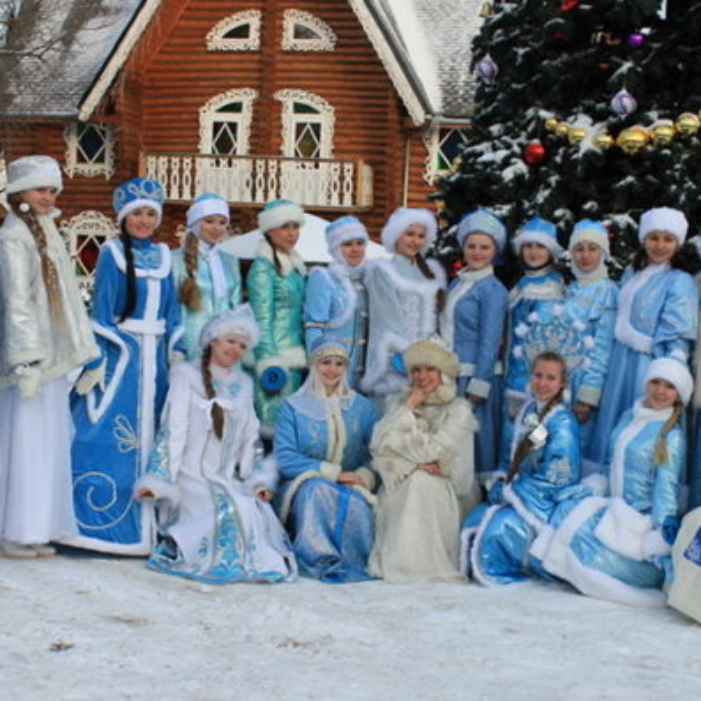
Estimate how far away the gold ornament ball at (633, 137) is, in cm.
682.8
